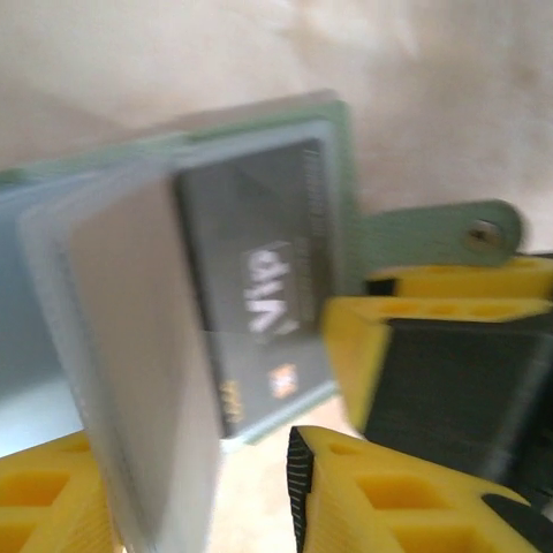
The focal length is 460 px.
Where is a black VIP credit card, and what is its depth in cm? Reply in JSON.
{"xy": [252, 189], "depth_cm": 13.3}
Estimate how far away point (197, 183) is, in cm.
12.3
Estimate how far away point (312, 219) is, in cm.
14.5
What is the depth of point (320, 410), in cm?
17.2
